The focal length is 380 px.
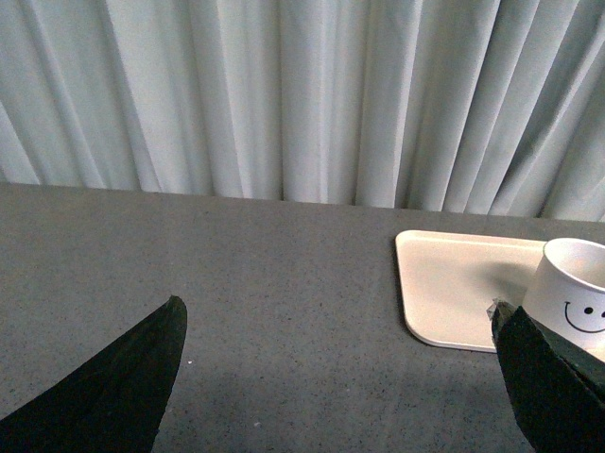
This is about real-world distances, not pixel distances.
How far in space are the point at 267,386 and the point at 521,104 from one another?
0.513 m

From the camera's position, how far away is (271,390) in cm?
35.2

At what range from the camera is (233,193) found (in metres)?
0.694

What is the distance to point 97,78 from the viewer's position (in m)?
0.608

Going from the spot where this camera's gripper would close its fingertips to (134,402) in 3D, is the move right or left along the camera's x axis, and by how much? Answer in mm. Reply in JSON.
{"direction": "left", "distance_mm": 43}

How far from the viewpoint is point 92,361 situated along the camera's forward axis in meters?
0.074

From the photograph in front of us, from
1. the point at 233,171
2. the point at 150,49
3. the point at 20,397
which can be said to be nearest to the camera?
the point at 20,397

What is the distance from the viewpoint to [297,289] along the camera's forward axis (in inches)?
18.75

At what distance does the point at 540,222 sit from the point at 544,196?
6.0 cm

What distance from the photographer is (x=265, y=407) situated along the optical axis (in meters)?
0.337

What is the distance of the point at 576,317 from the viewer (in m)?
0.361

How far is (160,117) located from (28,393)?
0.441m

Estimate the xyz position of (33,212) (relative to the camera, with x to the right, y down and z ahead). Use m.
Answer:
(-0.462, -0.033, 0.644)

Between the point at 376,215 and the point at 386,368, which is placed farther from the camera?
the point at 376,215

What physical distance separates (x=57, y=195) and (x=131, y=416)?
766 mm

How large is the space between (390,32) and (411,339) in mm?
400

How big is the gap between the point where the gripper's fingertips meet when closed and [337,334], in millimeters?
324

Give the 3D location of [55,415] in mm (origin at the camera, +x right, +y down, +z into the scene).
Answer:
(-40, 30, 61)

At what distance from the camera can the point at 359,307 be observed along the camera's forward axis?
45.0cm

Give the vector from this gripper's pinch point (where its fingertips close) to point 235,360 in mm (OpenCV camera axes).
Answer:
(-75, 109, 278)

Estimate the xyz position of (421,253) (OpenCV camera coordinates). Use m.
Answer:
(0.174, 0.031, 0.548)

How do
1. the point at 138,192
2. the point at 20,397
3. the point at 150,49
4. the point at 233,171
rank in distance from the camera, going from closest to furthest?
the point at 20,397 → the point at 150,49 → the point at 233,171 → the point at 138,192

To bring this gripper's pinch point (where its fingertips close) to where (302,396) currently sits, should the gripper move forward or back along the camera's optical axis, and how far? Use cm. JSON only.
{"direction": "forward", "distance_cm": 24.6}

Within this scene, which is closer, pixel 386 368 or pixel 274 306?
pixel 386 368

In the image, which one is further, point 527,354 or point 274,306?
point 274,306

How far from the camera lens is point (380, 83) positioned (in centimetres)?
55.4

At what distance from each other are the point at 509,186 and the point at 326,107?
0.333 m
